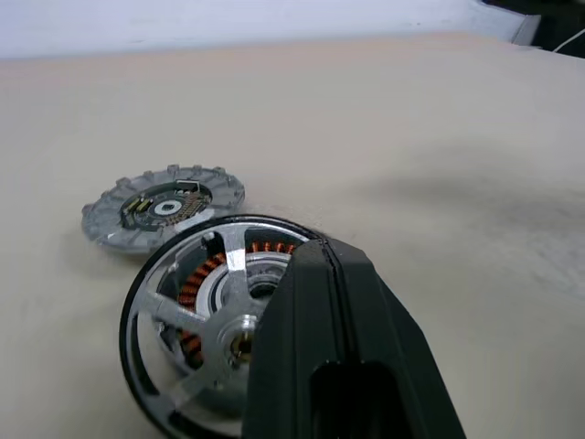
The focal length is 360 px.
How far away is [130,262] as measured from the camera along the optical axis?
0.689ft

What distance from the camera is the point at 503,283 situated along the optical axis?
0.654 feet

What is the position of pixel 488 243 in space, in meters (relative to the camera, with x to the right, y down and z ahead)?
(0.125, 0.015, 0.227)

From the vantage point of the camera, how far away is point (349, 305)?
0.216 feet

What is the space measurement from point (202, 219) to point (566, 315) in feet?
0.64

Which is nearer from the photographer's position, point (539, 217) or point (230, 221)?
point (230, 221)

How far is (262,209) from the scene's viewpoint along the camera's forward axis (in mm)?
256

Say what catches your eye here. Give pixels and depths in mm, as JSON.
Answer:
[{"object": "lid", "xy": [164, 206], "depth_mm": 219}, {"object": "spoked rotor", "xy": [238, 343], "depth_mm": 113}]

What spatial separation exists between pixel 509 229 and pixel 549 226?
0.03 m

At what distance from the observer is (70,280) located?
0.20m

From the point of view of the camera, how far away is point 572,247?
224 mm

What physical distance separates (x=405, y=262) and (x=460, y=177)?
0.406 ft

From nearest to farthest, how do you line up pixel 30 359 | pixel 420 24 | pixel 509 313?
pixel 30 359
pixel 509 313
pixel 420 24

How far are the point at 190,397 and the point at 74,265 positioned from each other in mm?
139

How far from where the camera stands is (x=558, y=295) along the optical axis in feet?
0.63

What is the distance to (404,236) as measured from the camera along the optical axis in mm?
232

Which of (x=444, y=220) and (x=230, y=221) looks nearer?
(x=230, y=221)

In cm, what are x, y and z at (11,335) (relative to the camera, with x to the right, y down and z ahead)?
(-13.4, 5.5, 16.9)
